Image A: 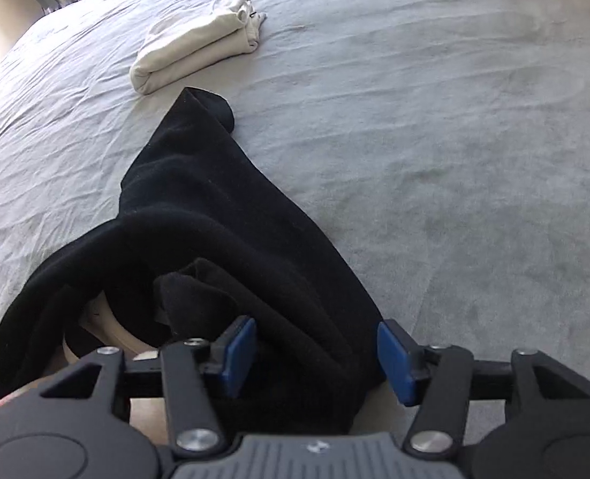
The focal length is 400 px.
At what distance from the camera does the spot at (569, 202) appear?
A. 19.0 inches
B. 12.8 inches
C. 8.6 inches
C
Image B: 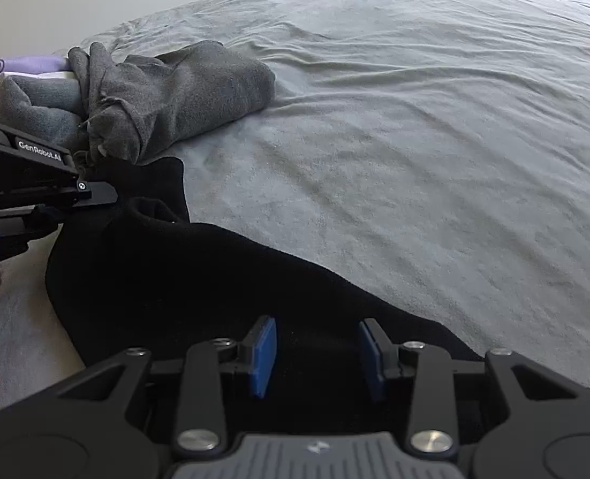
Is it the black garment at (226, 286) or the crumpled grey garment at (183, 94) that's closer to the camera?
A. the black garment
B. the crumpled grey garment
A
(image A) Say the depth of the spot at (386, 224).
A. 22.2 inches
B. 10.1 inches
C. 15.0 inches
B
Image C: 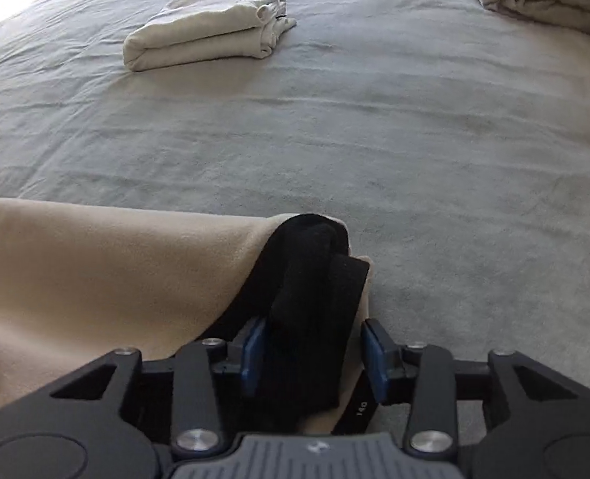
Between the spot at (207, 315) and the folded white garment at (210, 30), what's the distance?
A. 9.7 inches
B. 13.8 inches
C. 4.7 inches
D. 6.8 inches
B
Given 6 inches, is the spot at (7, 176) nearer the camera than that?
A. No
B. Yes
A
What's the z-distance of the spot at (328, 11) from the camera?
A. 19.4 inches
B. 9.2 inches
A
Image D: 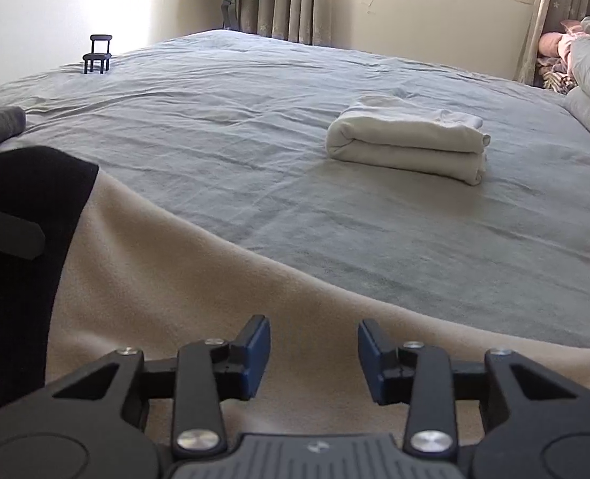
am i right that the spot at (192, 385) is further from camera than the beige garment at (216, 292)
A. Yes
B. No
B
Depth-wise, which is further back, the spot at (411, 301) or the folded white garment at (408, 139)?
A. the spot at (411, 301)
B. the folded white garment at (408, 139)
B
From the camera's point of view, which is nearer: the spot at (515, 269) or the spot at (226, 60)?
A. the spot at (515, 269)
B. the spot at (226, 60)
A
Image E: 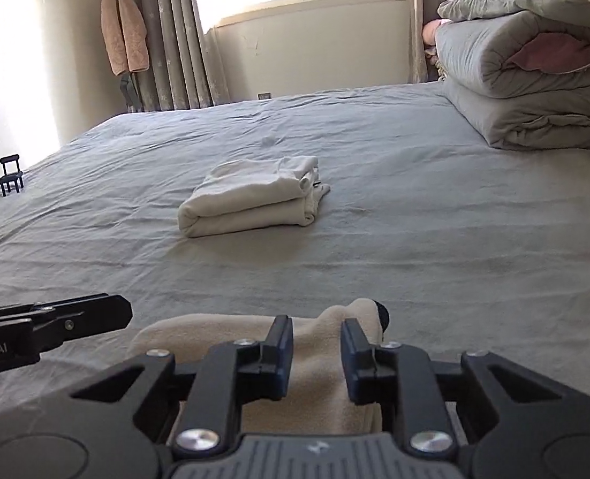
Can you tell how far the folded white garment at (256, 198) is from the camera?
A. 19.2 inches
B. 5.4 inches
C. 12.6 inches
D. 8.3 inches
A
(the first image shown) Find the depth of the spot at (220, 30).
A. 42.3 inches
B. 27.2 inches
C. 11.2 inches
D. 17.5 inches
D
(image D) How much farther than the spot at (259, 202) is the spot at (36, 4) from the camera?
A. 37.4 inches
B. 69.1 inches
A
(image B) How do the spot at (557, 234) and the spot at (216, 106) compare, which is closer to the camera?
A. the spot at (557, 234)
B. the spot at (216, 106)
A
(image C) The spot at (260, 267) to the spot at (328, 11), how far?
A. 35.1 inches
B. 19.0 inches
B
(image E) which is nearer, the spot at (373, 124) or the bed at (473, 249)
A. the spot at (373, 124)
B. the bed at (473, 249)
B
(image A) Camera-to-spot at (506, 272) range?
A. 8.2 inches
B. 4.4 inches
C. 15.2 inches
A
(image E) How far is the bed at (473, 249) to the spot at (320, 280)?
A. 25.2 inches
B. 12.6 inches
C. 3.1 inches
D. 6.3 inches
D
